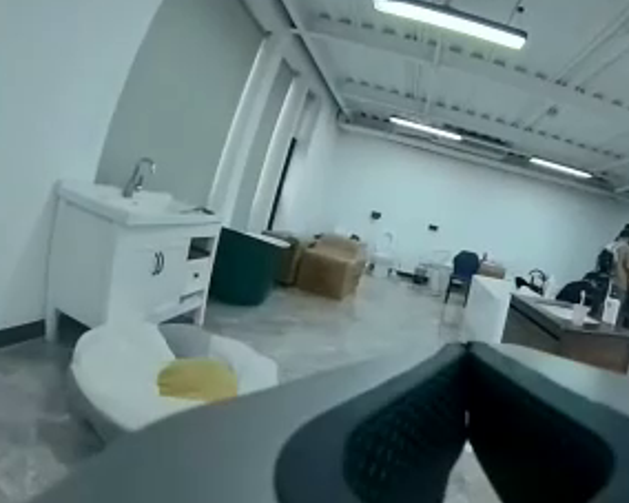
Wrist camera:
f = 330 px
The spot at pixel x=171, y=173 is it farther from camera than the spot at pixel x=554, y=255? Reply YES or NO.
NO
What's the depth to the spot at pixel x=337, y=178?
approx. 4.76 m
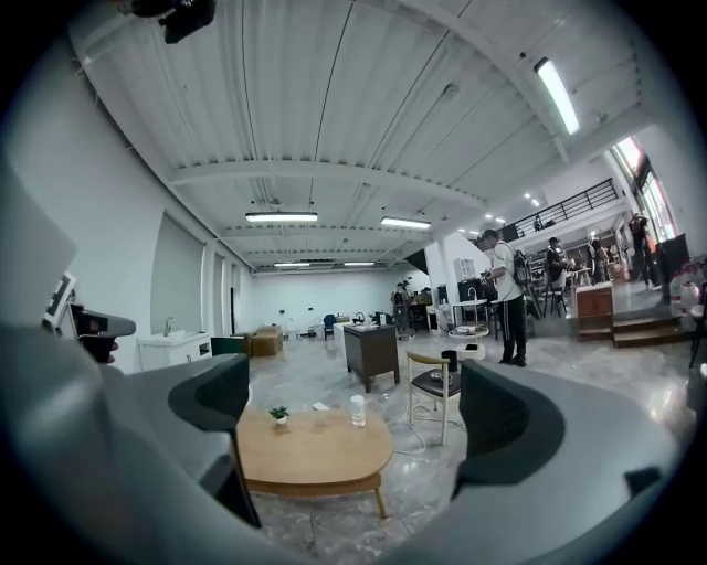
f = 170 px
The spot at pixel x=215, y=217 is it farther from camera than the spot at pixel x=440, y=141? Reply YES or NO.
YES
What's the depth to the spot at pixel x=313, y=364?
approx. 2.89 m
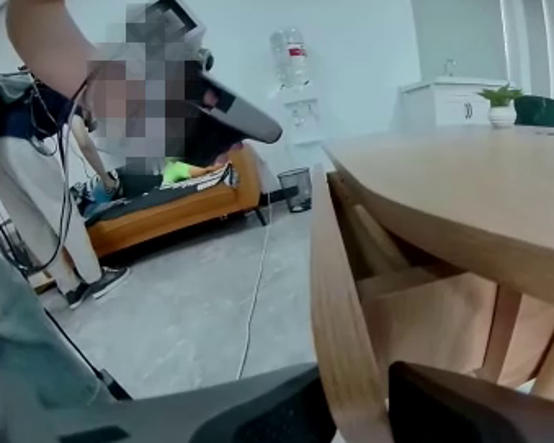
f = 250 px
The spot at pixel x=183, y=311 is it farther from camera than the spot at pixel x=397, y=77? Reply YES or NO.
NO
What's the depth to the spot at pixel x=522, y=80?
approx. 1.78 m
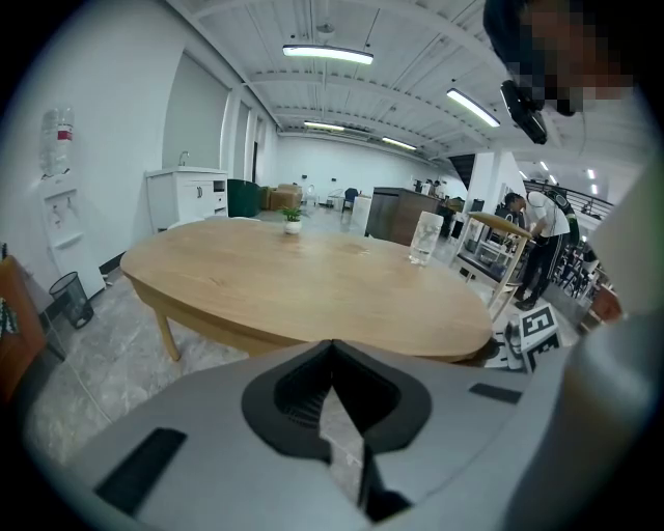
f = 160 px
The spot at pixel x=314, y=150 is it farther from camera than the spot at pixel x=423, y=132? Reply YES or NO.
YES
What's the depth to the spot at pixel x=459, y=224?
approx. 3.08 m
